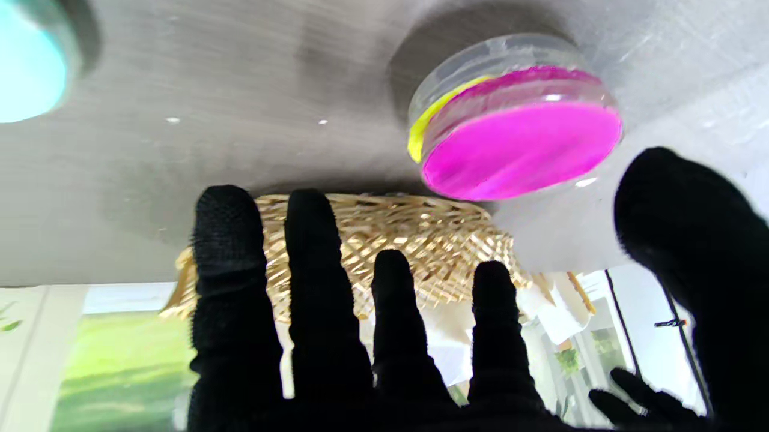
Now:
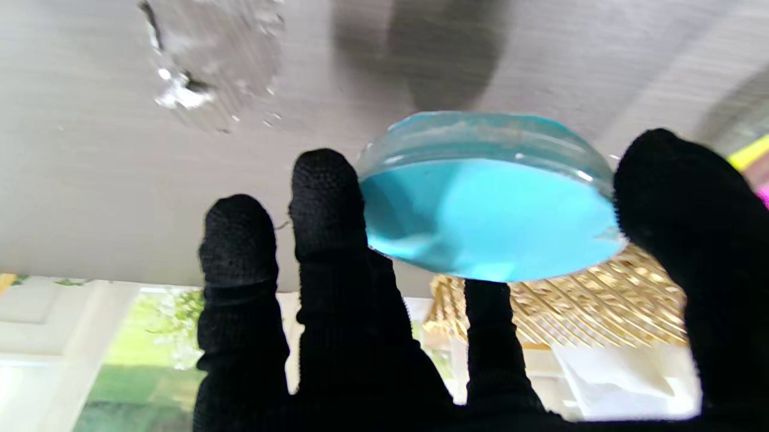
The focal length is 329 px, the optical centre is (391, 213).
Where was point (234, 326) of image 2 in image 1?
on the gripper
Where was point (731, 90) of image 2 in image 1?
[390, 61]
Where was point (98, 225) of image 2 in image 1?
out of view
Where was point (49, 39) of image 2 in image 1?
out of view
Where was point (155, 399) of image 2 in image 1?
out of view
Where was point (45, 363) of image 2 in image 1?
out of view
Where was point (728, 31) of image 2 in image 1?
out of view
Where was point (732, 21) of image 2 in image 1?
out of view
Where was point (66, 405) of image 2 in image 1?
out of view
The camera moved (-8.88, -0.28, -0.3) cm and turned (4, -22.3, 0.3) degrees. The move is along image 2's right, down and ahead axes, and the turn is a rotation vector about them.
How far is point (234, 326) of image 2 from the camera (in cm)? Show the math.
In image 1: it moves with the camera, so can't triangulate
Estimated depth ≈ 7.9 cm
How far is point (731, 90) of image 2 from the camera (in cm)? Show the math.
In image 1: (390, 61)
Lens distortion: too large to triangulate
Estimated depth ≈ 13.2 cm
